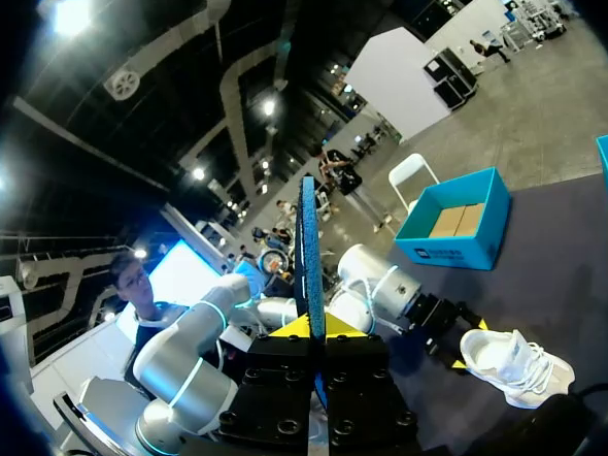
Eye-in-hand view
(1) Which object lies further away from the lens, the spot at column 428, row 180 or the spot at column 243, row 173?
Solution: the spot at column 243, row 173
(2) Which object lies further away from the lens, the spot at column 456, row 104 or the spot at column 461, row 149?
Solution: the spot at column 456, row 104
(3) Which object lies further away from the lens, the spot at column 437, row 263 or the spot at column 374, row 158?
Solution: the spot at column 374, row 158
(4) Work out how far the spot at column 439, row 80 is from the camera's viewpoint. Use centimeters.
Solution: 378 cm
